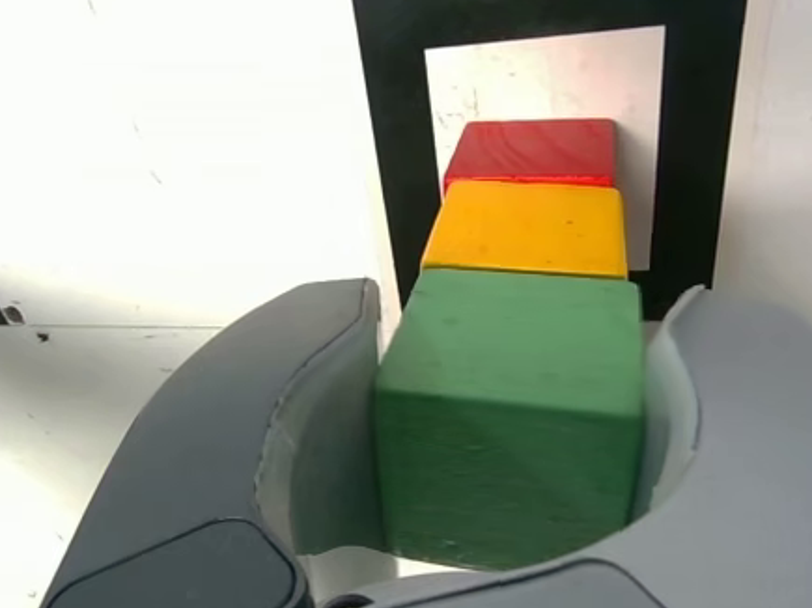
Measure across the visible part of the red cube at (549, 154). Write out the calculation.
Actual size ≈ 3.9 cm
Endpoints: (453, 157), (615, 152)
Apparent size = sqrt((615 - 453)^2 + (157 - 152)^2) = 162 px
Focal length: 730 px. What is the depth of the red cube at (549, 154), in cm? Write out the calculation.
Depth = focal length * actual size / apparent size = 730 * 3.9 / 162 = 17.6 cm
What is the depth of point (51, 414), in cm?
33.0
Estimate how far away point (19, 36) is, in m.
0.223
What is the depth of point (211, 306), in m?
0.269
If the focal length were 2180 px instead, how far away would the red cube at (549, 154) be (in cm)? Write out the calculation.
Depth = focal length * actual size / apparent size = 2180 * 3.9 / 162 = 52.5 cm
